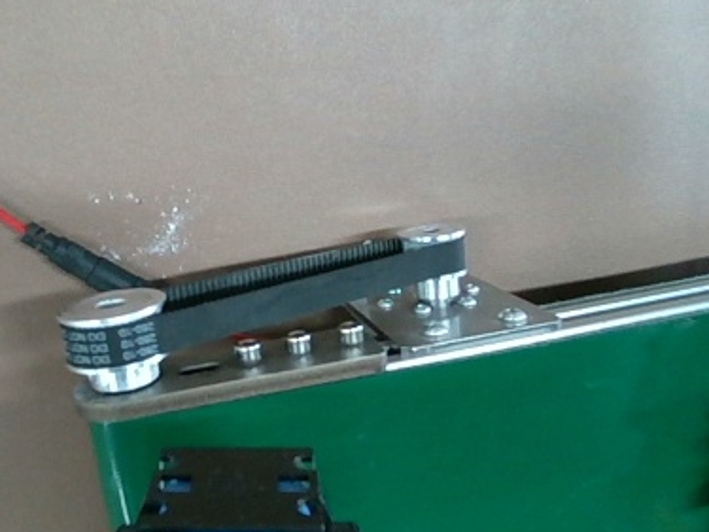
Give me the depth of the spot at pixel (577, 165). The camera is 283 mm from the spot at pixel (577, 165).
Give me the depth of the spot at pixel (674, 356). The camera is 228 mm from the spot at pixel (674, 356).
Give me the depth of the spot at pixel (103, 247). The camera is 235 mm from the spot at pixel (103, 247).
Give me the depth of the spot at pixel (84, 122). The camera is 225 mm from the spot at pixel (84, 122).
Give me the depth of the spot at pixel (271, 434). The camera is 193 mm from the spot at pixel (271, 434).
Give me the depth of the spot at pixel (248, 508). The camera is 134 mm from the spot at pixel (248, 508).
